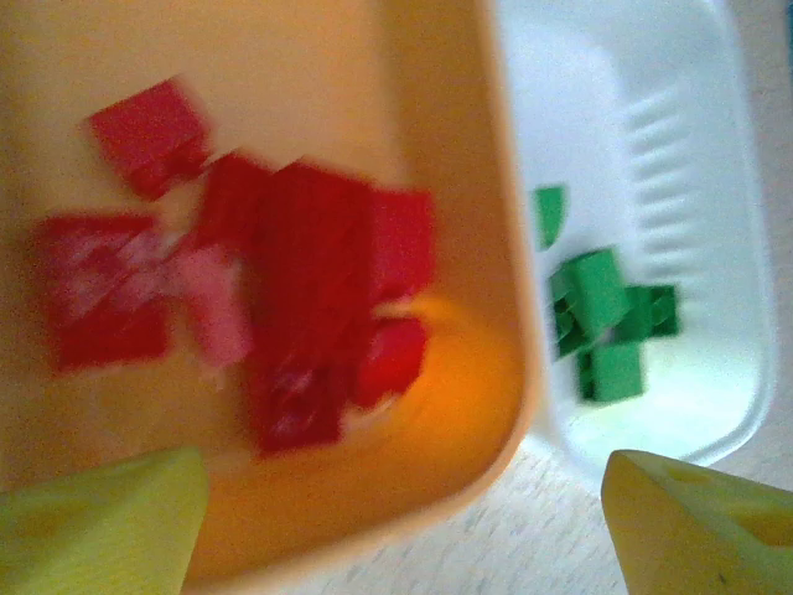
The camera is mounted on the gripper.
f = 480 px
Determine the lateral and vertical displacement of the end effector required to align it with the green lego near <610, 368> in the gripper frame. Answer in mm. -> Right 112 mm, then down 80 mm.
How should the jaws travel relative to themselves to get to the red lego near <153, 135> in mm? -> Left 79 mm, then up 50 mm, then forward 87 mm.
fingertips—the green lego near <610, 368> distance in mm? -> 202 mm.
